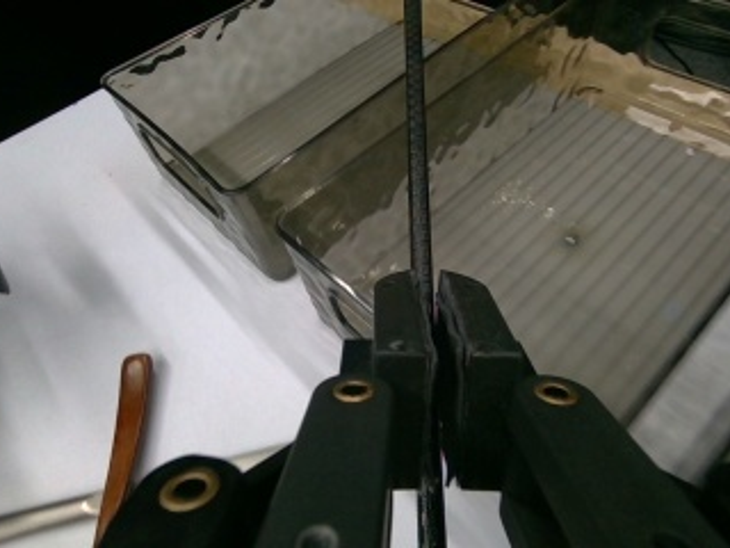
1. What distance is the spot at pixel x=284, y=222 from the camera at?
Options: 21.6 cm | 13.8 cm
21.6 cm
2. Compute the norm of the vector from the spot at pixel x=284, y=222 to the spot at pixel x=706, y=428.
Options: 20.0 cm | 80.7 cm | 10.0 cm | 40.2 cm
20.0 cm
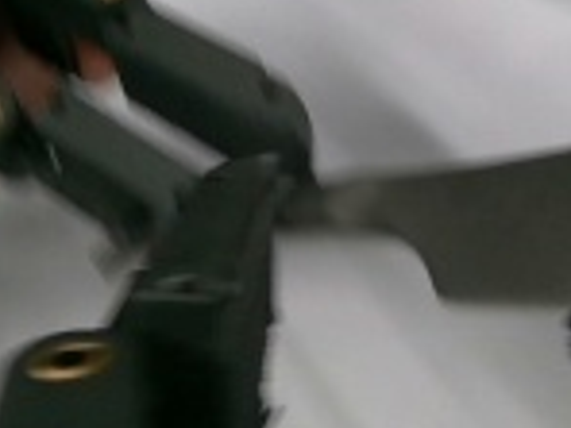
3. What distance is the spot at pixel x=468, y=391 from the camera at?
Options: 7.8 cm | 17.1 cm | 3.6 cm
17.1 cm
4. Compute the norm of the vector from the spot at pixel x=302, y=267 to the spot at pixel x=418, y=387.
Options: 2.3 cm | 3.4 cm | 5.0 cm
5.0 cm
